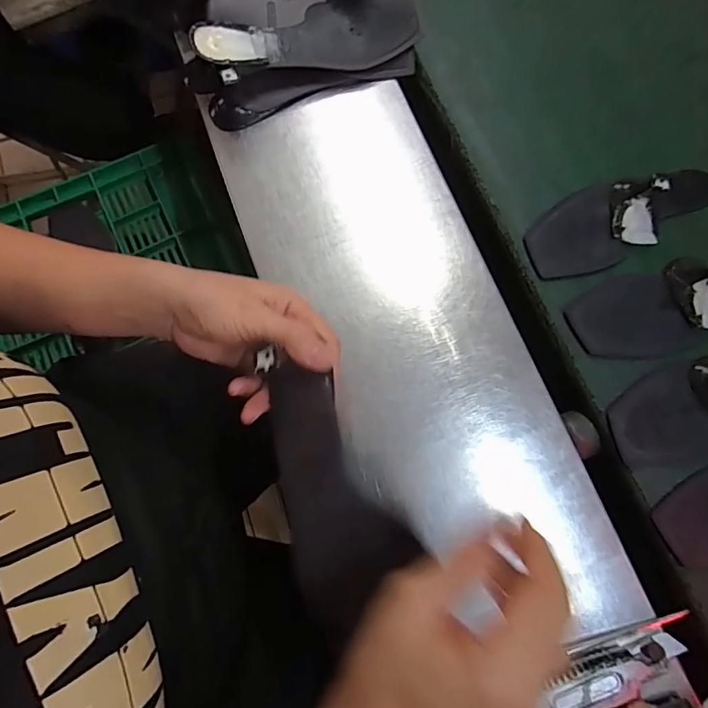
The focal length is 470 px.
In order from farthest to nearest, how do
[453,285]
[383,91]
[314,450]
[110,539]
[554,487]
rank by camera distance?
[383,91] > [453,285] > [554,487] > [314,450] > [110,539]

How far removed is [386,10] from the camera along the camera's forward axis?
47.5 centimetres

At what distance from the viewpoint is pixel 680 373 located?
1.364ft

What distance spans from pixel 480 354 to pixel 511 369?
28mm

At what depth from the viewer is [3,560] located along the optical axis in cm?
19.5

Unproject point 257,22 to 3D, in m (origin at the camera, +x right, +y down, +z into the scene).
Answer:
(-0.093, -0.320, 0.445)

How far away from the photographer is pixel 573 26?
530mm

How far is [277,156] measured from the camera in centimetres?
45.0

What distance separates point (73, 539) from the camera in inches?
8.55

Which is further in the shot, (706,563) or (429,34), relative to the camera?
(429,34)

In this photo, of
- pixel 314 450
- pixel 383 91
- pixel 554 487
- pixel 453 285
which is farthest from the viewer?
pixel 383 91

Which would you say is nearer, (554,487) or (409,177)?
(554,487)

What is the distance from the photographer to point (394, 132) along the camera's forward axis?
17.87 inches

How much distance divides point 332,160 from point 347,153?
0.050 feet

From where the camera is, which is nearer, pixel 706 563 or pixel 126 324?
pixel 126 324

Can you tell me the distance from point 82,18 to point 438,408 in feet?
2.576

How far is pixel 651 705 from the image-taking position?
33.8cm

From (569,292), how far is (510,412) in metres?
0.136

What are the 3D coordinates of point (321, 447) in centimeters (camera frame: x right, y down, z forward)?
(-2.0, 5.8, 29.3)

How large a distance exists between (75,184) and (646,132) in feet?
2.450

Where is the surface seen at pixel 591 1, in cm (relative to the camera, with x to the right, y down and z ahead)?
(28.0, -41.5, 54.1)

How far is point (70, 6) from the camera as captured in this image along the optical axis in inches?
26.54

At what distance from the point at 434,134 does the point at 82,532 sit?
45.3cm
